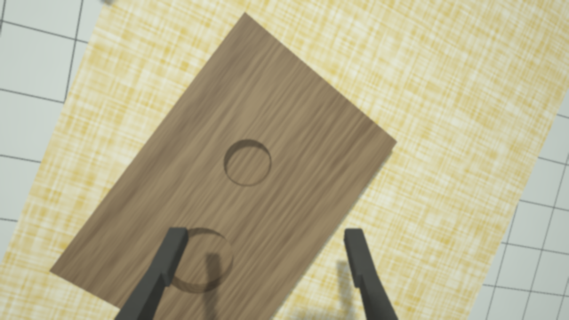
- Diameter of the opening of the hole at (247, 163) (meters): 0.031 m
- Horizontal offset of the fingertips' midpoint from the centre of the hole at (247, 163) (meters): 0.031 m
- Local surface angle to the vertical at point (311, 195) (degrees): 90°
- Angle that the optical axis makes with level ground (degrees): 77°
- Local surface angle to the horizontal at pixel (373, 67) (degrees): 0°
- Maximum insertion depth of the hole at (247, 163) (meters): 0.008 m
